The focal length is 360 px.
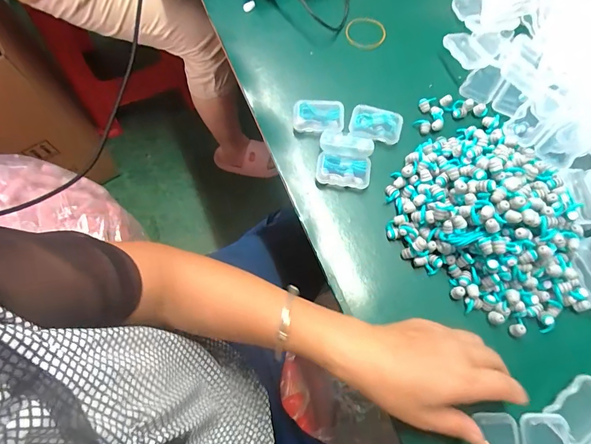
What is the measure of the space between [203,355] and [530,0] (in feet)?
1.73

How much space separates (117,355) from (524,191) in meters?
0.36

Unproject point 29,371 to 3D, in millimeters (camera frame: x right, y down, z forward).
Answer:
(-149, 84, 204)

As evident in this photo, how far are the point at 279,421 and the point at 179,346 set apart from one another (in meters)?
0.25

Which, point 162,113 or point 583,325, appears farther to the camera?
point 162,113

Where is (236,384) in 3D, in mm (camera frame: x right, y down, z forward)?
(-64, 178, 399)

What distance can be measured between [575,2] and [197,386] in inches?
23.14

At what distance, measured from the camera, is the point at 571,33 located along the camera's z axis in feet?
1.31

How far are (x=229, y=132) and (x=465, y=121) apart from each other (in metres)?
0.75

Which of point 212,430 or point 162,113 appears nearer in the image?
point 212,430

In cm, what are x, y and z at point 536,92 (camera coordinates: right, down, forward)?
(25.8, -13.9, 39.1)

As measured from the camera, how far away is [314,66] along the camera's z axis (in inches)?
17.32

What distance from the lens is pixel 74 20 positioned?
0.76m

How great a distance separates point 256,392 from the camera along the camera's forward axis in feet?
1.38

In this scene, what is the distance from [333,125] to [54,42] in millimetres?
1158

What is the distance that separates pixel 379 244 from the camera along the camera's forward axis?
1.198 ft

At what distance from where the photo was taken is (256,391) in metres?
0.42

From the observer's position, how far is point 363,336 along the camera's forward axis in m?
0.29

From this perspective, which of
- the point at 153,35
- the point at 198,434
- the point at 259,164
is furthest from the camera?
the point at 259,164

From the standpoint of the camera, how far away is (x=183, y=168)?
1171mm

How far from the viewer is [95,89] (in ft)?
3.90

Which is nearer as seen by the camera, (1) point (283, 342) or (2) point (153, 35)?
(1) point (283, 342)

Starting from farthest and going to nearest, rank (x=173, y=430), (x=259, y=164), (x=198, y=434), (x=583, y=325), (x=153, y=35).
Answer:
(x=259, y=164) → (x=153, y=35) → (x=583, y=325) → (x=198, y=434) → (x=173, y=430)
